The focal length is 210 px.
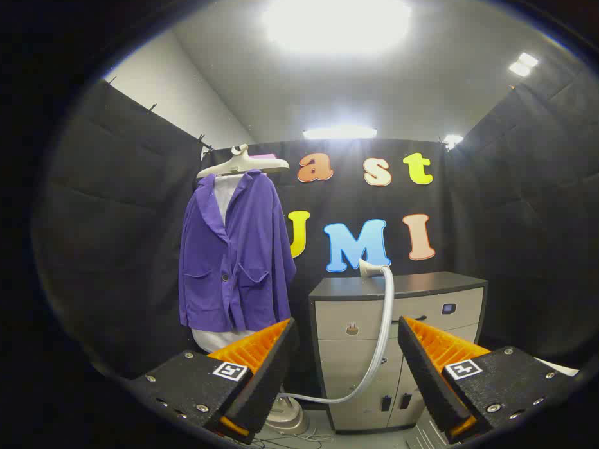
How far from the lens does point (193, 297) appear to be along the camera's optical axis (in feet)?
1.966

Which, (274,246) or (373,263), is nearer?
(274,246)

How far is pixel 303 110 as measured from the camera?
8.674 ft

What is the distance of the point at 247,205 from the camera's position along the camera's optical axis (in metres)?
0.637

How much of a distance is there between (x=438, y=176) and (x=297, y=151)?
907 mm

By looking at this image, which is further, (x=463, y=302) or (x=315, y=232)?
(x=315, y=232)

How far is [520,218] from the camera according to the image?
493mm

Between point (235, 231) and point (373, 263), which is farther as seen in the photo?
point (373, 263)

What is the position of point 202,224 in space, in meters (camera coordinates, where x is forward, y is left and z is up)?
(0.648, 0.323, 0.002)

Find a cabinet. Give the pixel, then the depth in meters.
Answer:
(369,310), 0.483 meters

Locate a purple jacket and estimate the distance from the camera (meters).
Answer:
(234, 262), 0.588 meters

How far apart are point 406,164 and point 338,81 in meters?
1.793

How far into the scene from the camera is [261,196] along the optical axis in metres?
0.652

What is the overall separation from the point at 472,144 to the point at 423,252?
0.763 metres

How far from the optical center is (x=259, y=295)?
0.560m

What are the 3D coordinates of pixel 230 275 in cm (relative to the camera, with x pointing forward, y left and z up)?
(57.3, 20.5, -16.2)

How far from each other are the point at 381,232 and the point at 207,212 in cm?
85.2

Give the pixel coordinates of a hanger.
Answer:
(243, 162)

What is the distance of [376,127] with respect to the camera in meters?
2.754

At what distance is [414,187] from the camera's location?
3.497 ft
